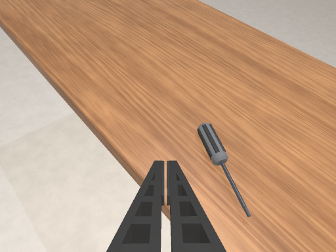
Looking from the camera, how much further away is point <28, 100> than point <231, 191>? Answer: 954mm.
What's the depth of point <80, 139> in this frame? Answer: 1076mm.
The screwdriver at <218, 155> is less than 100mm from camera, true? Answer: No.
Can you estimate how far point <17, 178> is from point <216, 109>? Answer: 964mm.
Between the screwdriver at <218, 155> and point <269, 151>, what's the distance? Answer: 92mm.
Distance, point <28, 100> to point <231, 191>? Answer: 1321mm.
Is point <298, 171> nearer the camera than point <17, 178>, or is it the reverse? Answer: Point <298, 171>.
